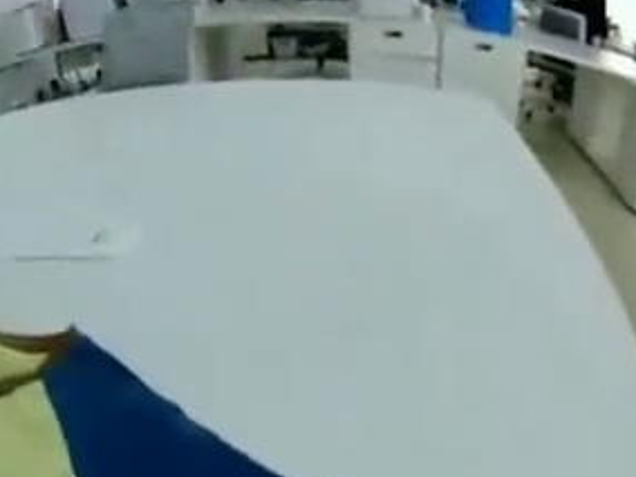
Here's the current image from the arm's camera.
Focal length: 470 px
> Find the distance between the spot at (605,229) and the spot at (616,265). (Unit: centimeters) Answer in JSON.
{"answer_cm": 31.5}
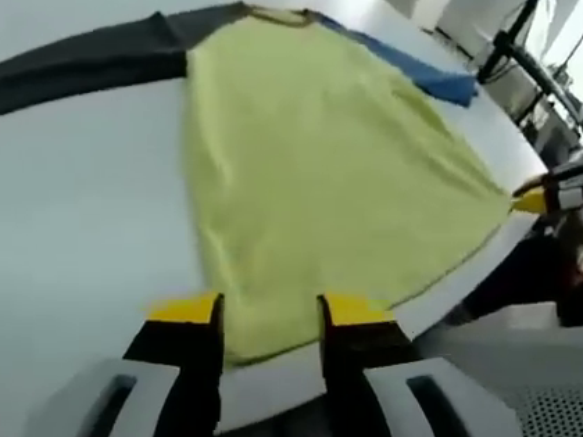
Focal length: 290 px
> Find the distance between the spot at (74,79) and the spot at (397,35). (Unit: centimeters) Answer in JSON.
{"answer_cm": 60.2}
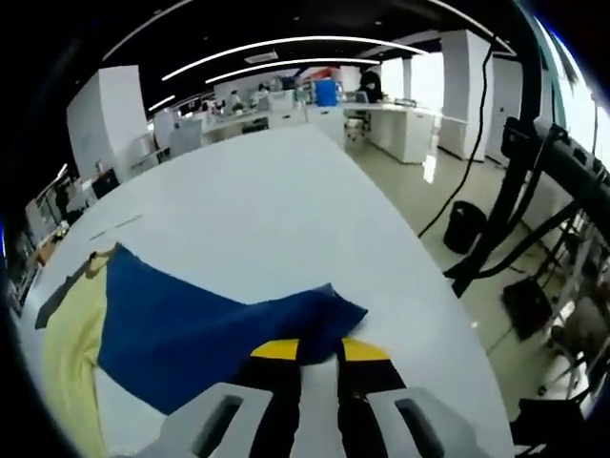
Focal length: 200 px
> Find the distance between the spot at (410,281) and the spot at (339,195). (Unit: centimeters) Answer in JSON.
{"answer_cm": 16.6}
